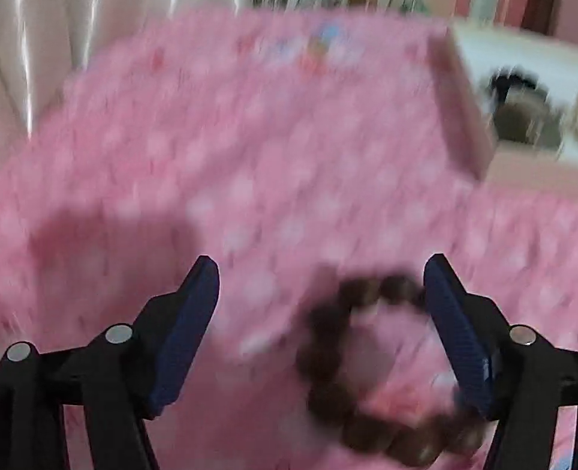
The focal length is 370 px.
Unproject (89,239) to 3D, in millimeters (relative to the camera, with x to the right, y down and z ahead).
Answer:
(-113, 6, 189)

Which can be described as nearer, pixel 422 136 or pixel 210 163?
pixel 210 163

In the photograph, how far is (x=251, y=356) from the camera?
0.159m

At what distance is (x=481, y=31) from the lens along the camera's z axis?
32.5 centimetres

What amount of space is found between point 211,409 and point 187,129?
0.182m

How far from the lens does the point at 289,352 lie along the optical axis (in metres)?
0.160

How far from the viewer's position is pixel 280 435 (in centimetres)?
13.6

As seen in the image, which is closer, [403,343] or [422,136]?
[403,343]

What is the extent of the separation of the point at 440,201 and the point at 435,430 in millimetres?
137

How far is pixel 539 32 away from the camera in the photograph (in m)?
0.795

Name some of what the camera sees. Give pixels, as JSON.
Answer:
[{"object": "tray", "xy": [464, 123]}, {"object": "brown bead bracelet", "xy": [380, 369]}]

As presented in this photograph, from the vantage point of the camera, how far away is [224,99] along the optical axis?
269 mm

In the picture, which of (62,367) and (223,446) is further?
(223,446)

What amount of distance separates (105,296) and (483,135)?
0.242m

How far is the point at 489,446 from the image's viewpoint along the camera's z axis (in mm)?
123

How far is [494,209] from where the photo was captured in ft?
0.678

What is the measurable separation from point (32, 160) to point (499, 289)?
322 millimetres

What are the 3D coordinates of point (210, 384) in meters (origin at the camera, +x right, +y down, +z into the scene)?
(-0.035, 0.066, 0.150)
